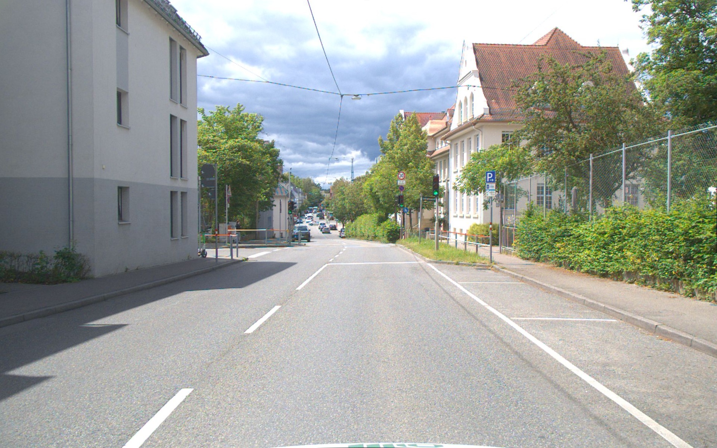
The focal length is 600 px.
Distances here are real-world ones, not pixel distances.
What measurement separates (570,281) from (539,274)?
2152 millimetres

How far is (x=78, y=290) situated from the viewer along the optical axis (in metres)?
14.2

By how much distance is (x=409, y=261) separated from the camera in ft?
83.5

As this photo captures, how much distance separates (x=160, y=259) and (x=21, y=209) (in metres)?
5.70

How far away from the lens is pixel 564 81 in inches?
784

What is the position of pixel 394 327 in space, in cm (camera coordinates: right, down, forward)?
(45, 156, 919)

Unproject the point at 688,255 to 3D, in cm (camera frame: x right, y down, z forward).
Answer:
(651, 68, 1213)

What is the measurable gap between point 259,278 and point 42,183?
6626mm

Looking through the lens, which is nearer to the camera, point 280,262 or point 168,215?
point 168,215

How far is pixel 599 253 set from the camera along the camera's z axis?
51.1ft

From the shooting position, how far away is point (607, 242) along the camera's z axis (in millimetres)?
15988

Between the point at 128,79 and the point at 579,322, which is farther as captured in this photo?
the point at 128,79

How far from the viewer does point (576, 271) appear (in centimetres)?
1813

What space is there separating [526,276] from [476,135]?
113ft

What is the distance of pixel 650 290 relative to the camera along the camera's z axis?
42.5 feet

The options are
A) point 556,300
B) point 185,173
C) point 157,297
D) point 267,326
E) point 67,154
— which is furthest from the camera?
point 185,173

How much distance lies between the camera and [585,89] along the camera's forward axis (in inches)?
749

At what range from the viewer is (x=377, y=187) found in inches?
1869

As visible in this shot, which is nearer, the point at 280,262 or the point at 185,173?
the point at 185,173

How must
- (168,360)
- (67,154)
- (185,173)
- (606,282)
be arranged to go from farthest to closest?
(185,173)
(67,154)
(606,282)
(168,360)

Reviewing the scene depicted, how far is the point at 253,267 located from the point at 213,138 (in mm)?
24018

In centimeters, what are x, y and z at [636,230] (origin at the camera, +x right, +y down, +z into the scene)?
(643, 24, 1427)

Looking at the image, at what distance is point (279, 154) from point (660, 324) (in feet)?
195
